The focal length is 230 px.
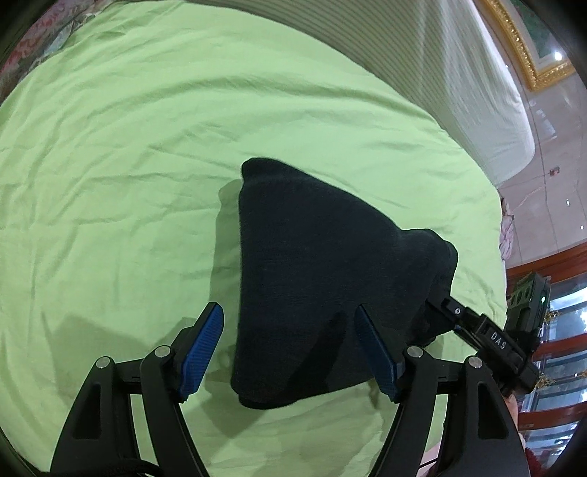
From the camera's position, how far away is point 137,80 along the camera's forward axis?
0.164 metres

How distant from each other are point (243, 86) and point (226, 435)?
0.384 meters

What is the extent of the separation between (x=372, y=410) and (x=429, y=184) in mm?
375

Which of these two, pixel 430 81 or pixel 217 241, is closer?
pixel 217 241

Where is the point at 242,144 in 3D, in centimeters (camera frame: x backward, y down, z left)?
(-22.7, -11.0, 5.2)

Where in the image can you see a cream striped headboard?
(469, 84)

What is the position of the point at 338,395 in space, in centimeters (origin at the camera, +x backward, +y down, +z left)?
(-21.1, 17.0, -5.4)

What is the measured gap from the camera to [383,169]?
293 mm

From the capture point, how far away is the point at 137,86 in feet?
0.538

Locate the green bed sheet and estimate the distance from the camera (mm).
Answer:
[147, 146], 172 mm

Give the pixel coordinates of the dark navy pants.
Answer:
[312, 279]

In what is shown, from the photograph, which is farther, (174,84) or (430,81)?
(430,81)

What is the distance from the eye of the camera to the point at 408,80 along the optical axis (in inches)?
13.85

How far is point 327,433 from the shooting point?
193mm

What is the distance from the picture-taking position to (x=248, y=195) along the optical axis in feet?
0.525

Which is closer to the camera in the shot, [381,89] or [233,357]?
[233,357]

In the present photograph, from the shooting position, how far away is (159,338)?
0.487 ft

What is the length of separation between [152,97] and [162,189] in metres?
0.117

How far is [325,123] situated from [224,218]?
189 millimetres

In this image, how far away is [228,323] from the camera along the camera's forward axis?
0.178 metres
